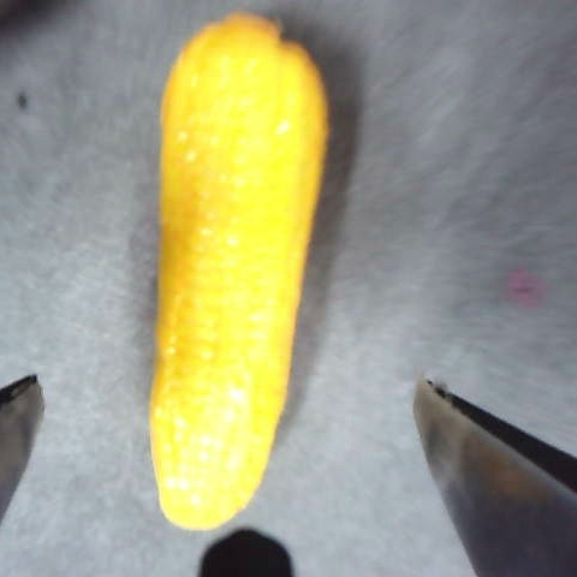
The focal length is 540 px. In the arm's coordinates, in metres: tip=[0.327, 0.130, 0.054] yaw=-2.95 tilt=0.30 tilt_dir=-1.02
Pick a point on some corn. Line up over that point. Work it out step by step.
Corn: pixel (232, 271)
Going straight down, the gripper lands at: (241, 383)
Gap right in the image ≈ -0.003 m
Gap up in the image ≈ 0.029 m
Image right, in the arm's axes = (cos(yaw), sin(yaw)) = (cos(-2.95), sin(-2.95)) = (-0.982, -0.190)
Image up, in the arm's axes = (-sin(yaw), cos(yaw)) = (0.190, -0.982)
Move = gap right × image right + gap up × image up = -0.003 × (-0.982, -0.190) + 0.029 × (0.190, -0.982) = (0.008, -0.028) m
Target = tip + move = (0.327, 0.130) + (0.008, -0.028) = (0.335, 0.102) m
Length of the move = √(0.008² + (-0.028)²) = 0.029 m
Lined up to begin with (within 0.02 m)? 0.029 ≥ 0.02, so no
